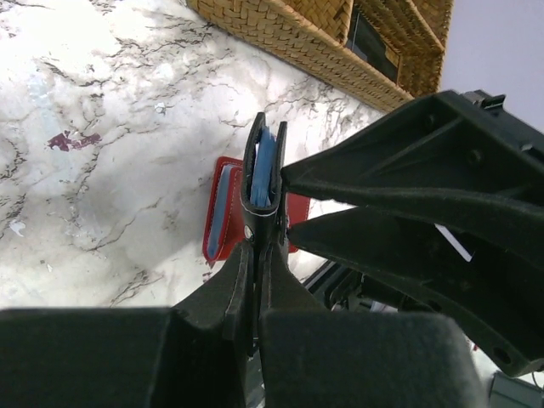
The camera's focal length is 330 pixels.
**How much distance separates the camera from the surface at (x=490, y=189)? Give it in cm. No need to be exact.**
About 13 cm.

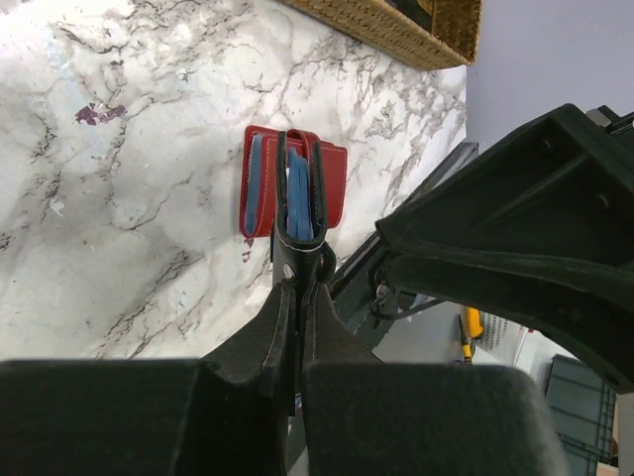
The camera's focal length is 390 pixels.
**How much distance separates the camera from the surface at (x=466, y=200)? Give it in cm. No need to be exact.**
About 16 cm.

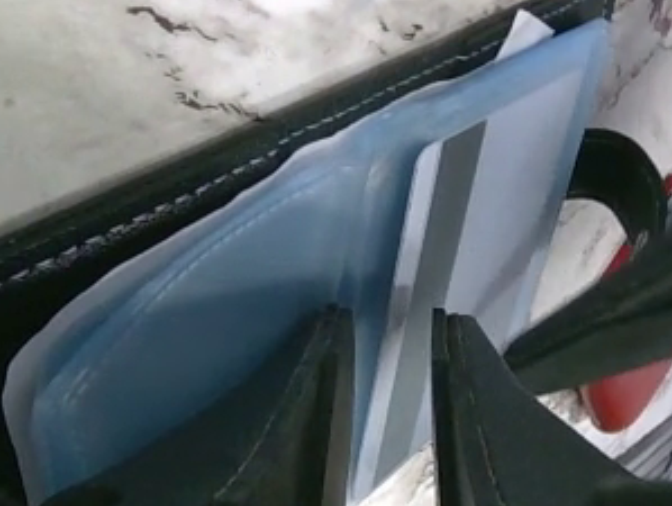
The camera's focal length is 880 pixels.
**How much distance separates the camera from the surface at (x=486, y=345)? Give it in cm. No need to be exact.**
About 12 cm.

